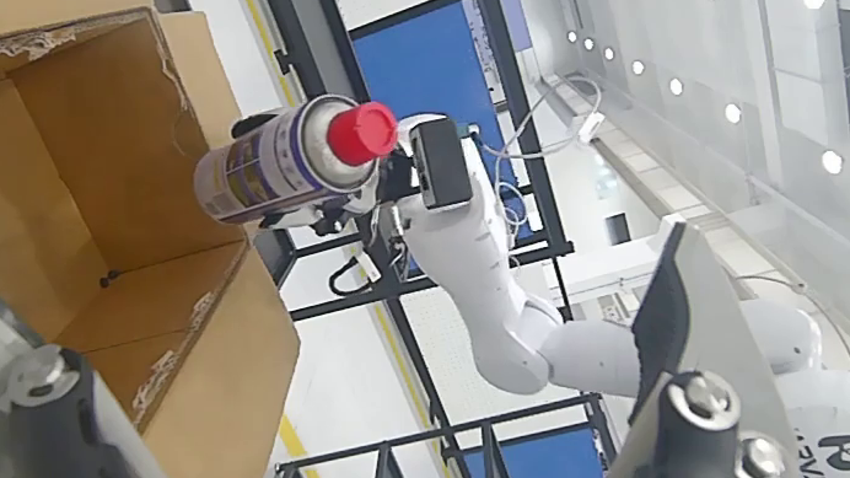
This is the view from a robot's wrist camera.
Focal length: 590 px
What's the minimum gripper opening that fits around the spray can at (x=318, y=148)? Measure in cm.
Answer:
6.1 centimetres
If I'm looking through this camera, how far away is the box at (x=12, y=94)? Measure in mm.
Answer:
522 millimetres
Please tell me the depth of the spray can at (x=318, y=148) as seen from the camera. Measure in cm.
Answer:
35.8 centimetres
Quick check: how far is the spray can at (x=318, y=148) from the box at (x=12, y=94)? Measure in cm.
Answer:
34.5 centimetres
